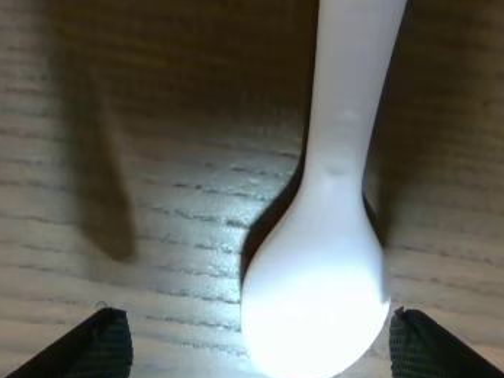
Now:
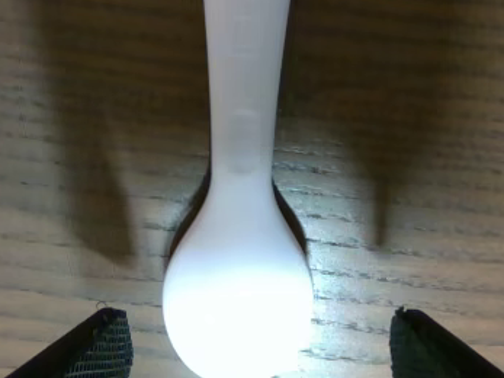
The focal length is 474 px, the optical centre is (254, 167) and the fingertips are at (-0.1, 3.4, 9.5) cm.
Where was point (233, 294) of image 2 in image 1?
[317, 295]
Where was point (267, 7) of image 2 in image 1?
[381, 10]
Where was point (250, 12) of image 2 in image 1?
[364, 14]
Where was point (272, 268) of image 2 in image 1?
[353, 270]
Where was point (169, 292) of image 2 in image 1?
[248, 290]
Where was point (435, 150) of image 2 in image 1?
out of view
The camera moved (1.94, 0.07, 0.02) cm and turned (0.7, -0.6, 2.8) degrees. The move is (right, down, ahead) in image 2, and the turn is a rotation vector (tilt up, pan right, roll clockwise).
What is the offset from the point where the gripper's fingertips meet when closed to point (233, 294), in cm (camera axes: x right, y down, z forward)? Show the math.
In image 1: (317, 295)
Lens distortion: small
Corrected for the turn = (317, 295) rotated by (-0.7, 0.6, -2.8) degrees = (329, 298)
Parallax in x = 329 - 233 = 96 px
Pixels from centre = 329 - 254 = 75 px
Depth = (focal length * move right - pixels from centre * move ahead) / parallax = (474 * 1.94 - 75 * 0.02) / 96 = (919.56 - 1.5) / 96 = 918.06 / 96 = 9.6 cm
Right of the camera = (x - centre x) * depth / focal length = (233 - 254) * 9.6 / 474 = -0.4 cm
Down from the camera = (y - centre y) * depth / focal length = (294 - 167) * 9.6 / 474 = 2.6 cm
From the fingertips = (right, down, depth) - fingertips = (-0.4, 2.6, 9.6) - (-0.1, 3.4, 9.5) = (-0.3, -0.8, 0.1) cm
Would closing now pinch that exact spot? yes
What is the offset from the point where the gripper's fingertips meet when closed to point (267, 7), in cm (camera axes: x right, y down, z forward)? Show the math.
In image 1: (381, 10)
Lens distortion: small
Corrected for the turn = (381, 10) rotated by (-0.7, 0.6, -2.8) degrees = (378, 10)
Parallax in x = 378 - 267 = 111 px
Pixels from centre = 378 - 254 = 124 px
Depth = (focal length * move right - pixels from centre * move ahead) / parallax = (474 * 1.94 - 124 * 0.02) / 111 = (919.56 - 2.48) / 111 = 917.08 / 111 = 8.3 cm
Right of the camera = (x - centre x) * depth / focal length = (267 - 254) * 8.3 / 474 = 0.2 cm
Down from the camera = (y - centre y) * depth / focal length = (7 - 167) * 8.3 / 474 = -2.8 cm
From the fingertips = (right, down, depth) - fingertips = (0.2, -2.8, 8.3) - (-0.1, 3.4, 9.5) = (0.3, -6.2, -1.2) cm
Would closing now pinch that exact spot? no
